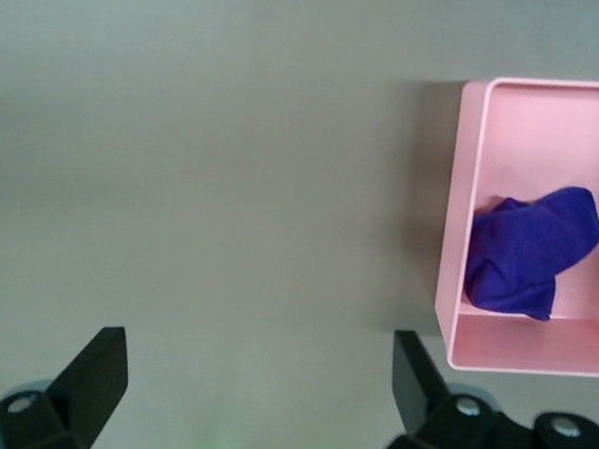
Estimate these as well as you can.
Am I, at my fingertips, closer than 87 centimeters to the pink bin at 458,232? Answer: Yes
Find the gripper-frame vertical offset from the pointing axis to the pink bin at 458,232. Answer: Down: 4.2 centimeters
